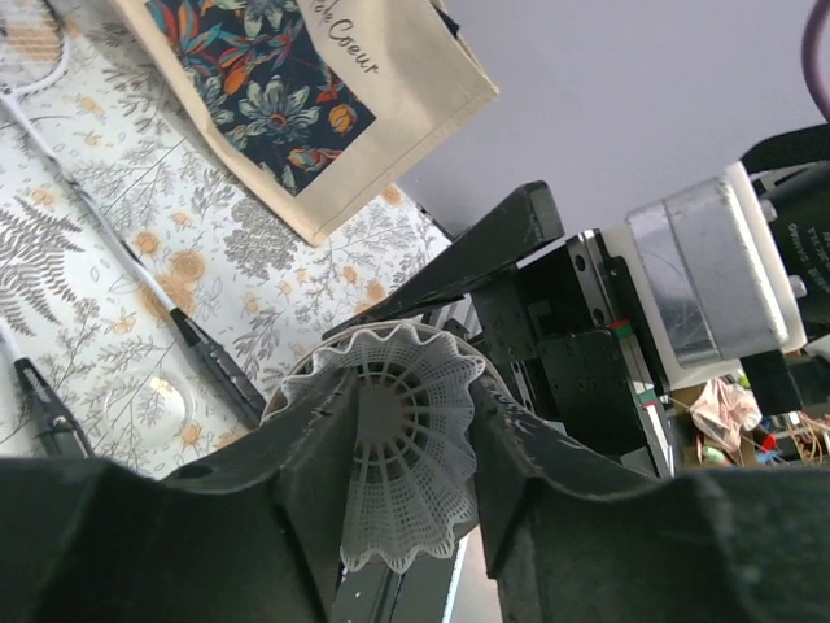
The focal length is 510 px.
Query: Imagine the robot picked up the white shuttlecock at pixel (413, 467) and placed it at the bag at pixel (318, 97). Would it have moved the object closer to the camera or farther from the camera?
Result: farther
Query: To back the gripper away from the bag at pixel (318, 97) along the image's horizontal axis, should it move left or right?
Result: right
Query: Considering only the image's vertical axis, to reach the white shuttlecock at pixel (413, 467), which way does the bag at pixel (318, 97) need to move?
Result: down
